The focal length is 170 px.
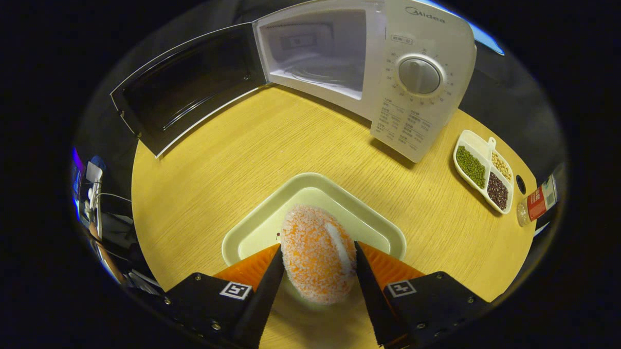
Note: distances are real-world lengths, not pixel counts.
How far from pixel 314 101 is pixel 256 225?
257 millimetres

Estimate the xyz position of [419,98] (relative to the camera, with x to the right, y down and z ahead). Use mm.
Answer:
(96, -79, 108)

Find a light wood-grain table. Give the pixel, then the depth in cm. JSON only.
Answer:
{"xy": [234, 164], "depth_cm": 21.5}

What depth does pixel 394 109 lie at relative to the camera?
0.141 meters

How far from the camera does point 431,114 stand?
11.0 cm

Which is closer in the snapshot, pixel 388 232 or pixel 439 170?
pixel 388 232

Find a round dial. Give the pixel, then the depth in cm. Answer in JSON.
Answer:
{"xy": [419, 75], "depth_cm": 8.8}

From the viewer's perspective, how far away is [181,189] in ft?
0.649

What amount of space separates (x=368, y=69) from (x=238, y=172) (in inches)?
8.80

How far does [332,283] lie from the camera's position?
9.4 centimetres

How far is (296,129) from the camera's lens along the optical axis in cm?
24.2

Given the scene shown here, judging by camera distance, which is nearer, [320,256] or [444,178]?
[320,256]

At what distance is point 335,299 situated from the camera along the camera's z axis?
88mm

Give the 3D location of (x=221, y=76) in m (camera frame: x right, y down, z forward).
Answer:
(-0.190, -0.235, 0.250)

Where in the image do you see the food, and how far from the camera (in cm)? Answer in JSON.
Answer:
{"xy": [316, 251], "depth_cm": 10.8}

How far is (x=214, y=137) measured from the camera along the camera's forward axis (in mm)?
255

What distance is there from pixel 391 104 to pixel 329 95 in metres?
0.127

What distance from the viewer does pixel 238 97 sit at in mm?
303

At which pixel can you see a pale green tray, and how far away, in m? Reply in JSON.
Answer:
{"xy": [316, 192], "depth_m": 0.186}

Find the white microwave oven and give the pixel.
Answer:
(368, 56)

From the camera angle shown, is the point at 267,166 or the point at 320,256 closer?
the point at 320,256

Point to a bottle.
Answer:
[537, 202]

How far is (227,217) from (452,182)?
30.4 centimetres
